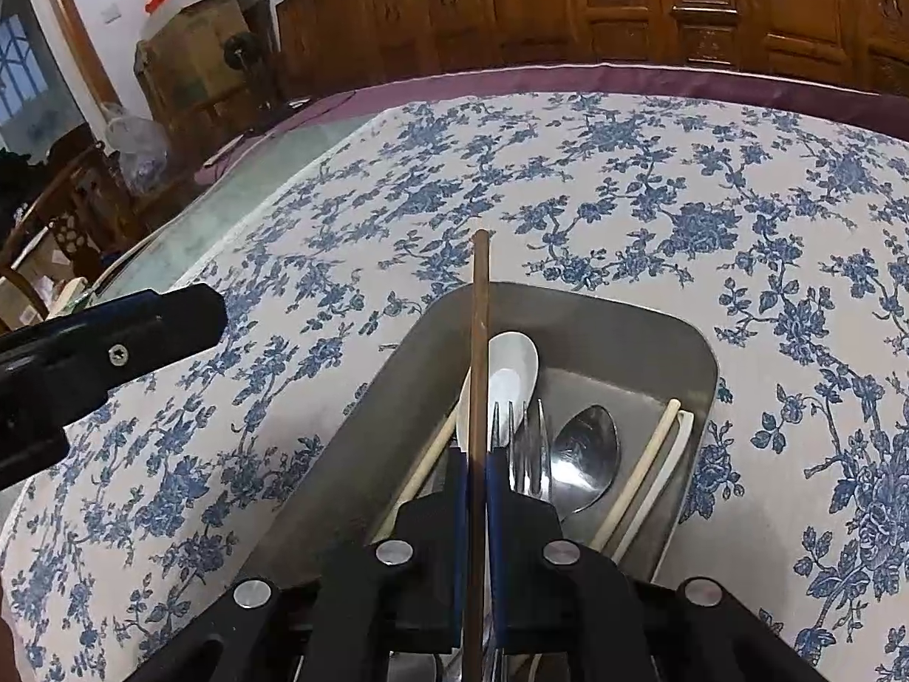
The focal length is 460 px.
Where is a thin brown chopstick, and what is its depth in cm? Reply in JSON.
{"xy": [479, 308], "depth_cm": 15.1}
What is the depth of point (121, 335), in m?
0.09
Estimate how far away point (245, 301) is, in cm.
35.3
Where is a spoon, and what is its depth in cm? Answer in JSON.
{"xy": [587, 454], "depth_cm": 17.1}
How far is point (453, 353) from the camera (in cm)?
21.4
